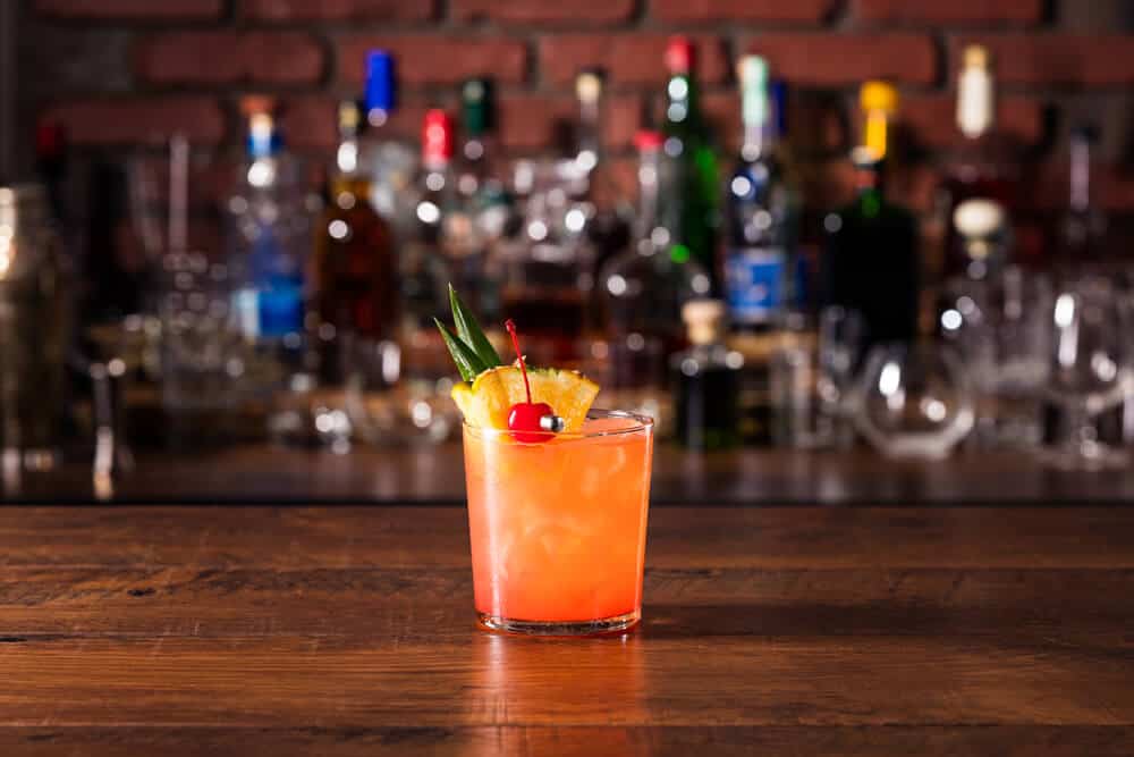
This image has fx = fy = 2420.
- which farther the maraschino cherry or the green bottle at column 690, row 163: the green bottle
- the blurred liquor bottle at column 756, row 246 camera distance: 1.98 metres
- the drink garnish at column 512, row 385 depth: 1.03 metres
